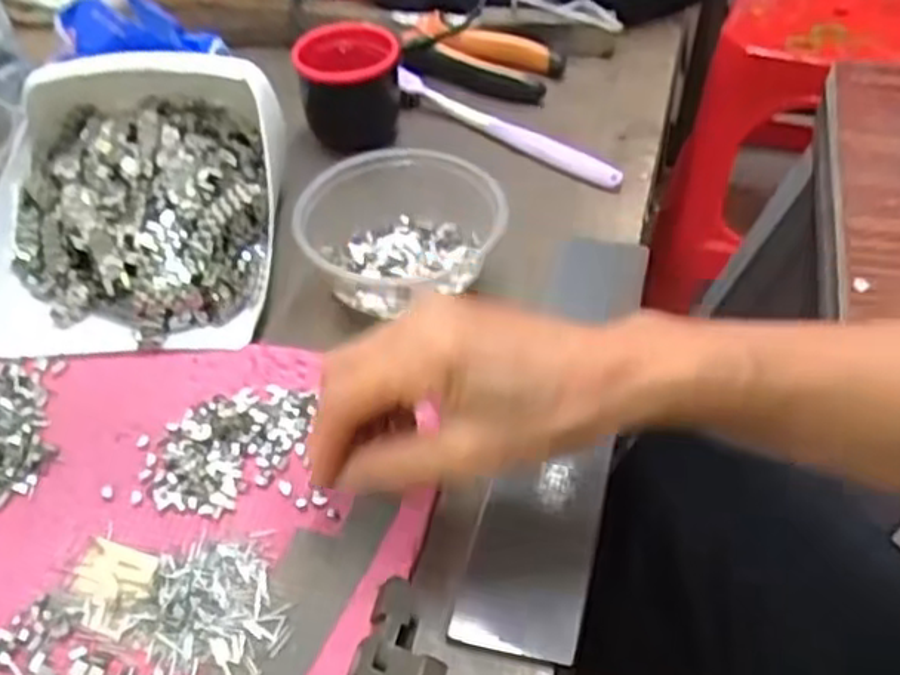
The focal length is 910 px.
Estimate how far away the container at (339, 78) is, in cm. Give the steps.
Edge pixels: (345, 20), (345, 154)
Physical size parallel to the image plane ≈ 8.7 cm
Apparent size = 154 − 20 = 134 px
Distance from the camera = focal length × physical size / apparent size = 910 × 8.7 / 134 = 59.1 cm
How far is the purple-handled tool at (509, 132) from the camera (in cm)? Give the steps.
Edge pixels: (397, 80), (622, 185)
Physical size parallel to the image plane ≈ 16.0 cm
Apparent size = √((622 − 397)² + (185 − 80)²) = 248 px
Distance from the camera = focal length × physical size / apparent size = 910 × 16.0 / 248 = 58.7 cm
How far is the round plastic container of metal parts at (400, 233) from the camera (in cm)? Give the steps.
Edge pixels: (290, 223), (508, 223)
Physical size parallel to the image plane ≈ 11.5 cm
Apparent size = 508 − 290 = 218 px
Distance from the camera = focal length × physical size / apparent size = 910 × 11.5 / 218 = 48.0 cm
